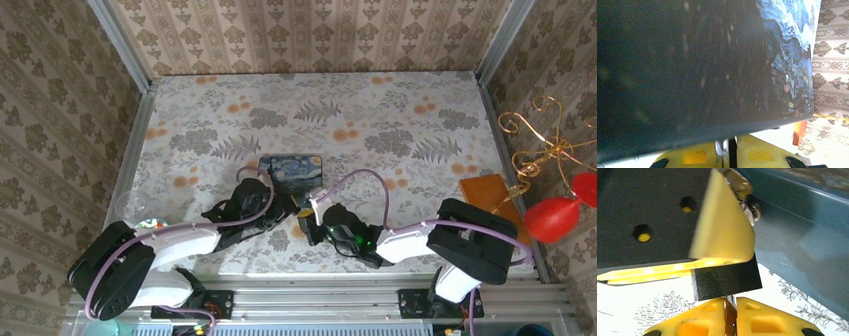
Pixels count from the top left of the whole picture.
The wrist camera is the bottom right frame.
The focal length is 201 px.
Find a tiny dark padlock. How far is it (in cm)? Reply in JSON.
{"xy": [725, 281], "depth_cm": 8.7}
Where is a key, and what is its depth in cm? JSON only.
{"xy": [731, 316], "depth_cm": 8.3}
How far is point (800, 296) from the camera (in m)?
0.139
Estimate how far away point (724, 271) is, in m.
0.087
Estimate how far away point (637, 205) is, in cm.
6.1
